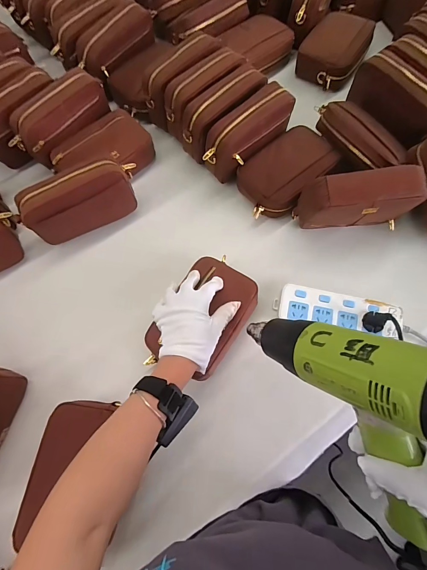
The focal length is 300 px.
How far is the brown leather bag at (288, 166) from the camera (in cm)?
61.0
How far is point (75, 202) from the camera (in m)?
0.538
